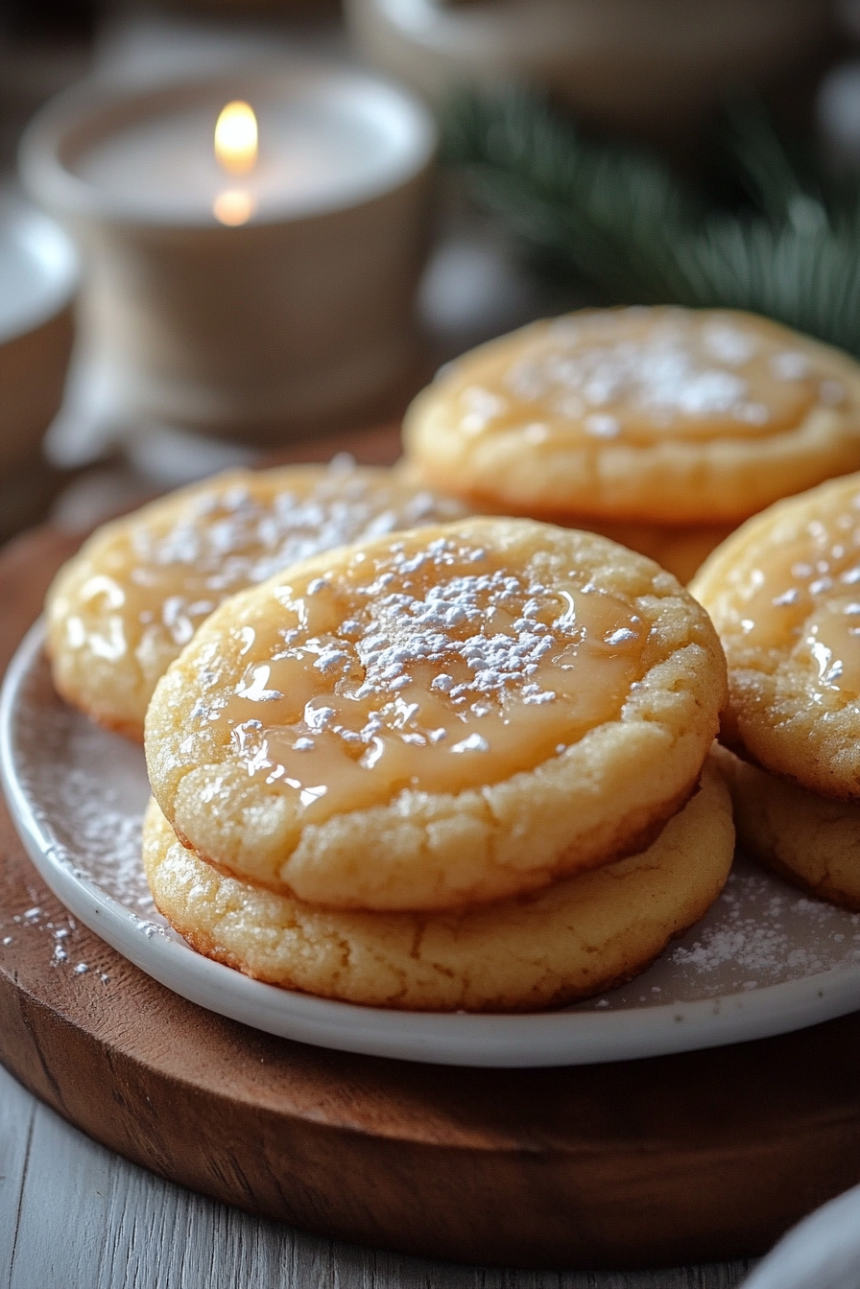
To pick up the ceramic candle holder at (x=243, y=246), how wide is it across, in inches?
About 3.3 in.

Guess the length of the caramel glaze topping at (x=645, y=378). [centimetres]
About 6.4 cm.

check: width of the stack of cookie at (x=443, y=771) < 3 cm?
No.

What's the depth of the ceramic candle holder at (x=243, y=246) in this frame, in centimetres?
About 42.5 cm.

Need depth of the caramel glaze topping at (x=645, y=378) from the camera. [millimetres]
About 367 mm.

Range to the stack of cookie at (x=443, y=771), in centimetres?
About 26.4 cm.

